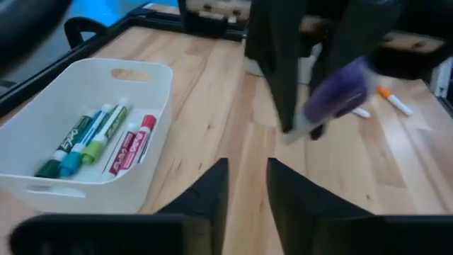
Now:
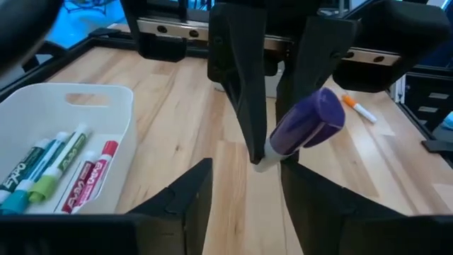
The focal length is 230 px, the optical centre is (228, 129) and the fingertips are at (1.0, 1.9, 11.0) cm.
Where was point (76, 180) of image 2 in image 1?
[120, 148]
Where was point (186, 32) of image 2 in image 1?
[229, 10]
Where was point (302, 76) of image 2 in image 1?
[337, 57]
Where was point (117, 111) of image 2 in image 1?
[157, 88]
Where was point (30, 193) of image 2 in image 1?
[82, 155]
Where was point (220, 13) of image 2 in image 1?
out of view
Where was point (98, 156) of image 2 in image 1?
[138, 128]
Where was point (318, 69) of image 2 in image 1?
[355, 49]
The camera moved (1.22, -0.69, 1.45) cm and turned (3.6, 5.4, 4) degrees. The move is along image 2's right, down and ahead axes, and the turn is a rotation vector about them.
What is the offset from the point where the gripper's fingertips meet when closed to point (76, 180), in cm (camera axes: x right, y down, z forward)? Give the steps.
Same point in image 1: (120, 148)
Lens distortion: small, but the point shifts too little to triangulate reliably
Depth by eye ≈ 25.5 cm
Right of the camera ≈ -17.1 cm
Down from the camera ≈ 5.7 cm
From the fingertips = (right, down, depth) − fingertips = (-17.1, 5.7, 25.5) − (1.0, 1.9, 11.0) = (-18.1, 3.8, 14.5) cm
Is that point where the fingertips would close? no
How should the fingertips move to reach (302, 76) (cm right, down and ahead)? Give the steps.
Same point in image 1: (337, 57)
Lens distortion: small
Without the rotation = (337, 57) rotated by (-3.6, -5.4, -4) degrees = (305, 69)
Shift in y = 69 − 76 = -7 px, too small to triangulate
Depth by eye ≈ 12.9 cm
Right of the camera = (x − centre x) × depth / focal length = (302 − 228) × 12.9 / 230 = 4.2 cm
Down from the camera = (y − centre y) × depth / focal length = (76 − 129) × 12.9 / 230 = -3.0 cm
From the fingertips = (right, down, depth) − fingertips = (4.2, -3.0, 12.9) − (1.0, 1.9, 11.0) = (3.2, -4.9, 1.9) cm
Is that point where the fingertips would close? no
